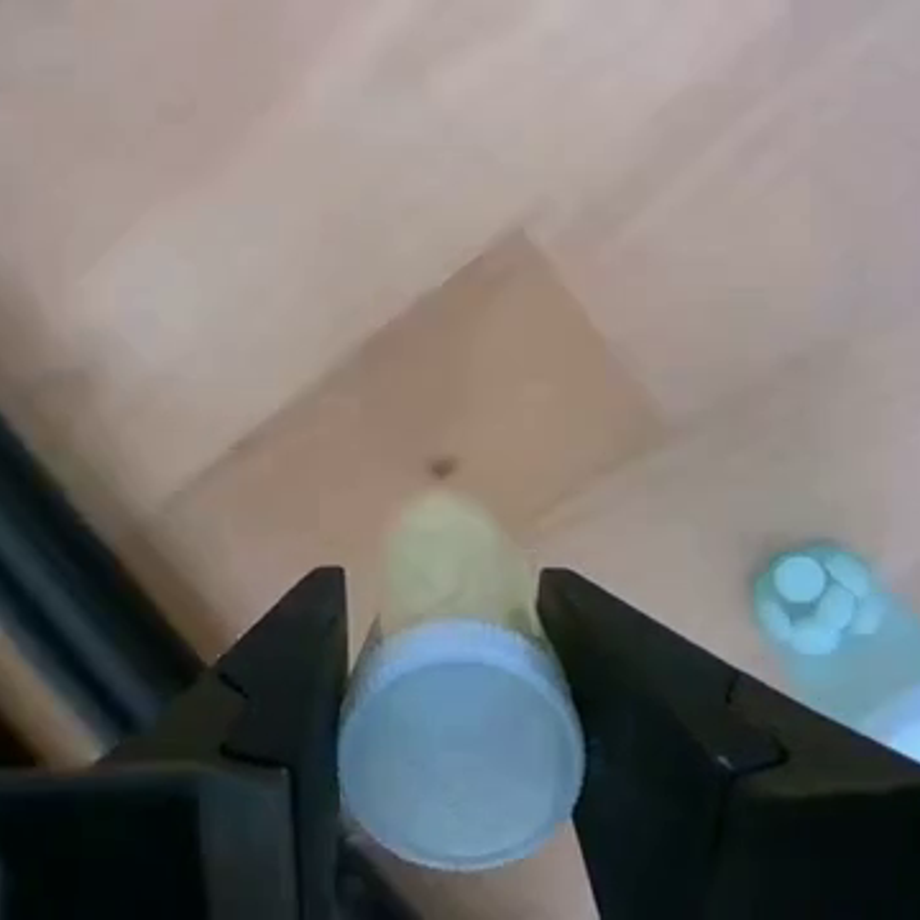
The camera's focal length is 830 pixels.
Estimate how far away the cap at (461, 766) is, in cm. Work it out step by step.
Actual size ~ 2.6 cm
Opposite edges: (461, 619), (461, 870)
Size in pixels = 870 - 619 = 251 px
Distance from the camera = focal length * actual size / size in pixels = 830 * 2.6 / 251 = 8.6 cm
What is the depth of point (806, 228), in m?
0.141
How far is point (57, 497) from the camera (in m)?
0.180
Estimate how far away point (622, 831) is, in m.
0.074
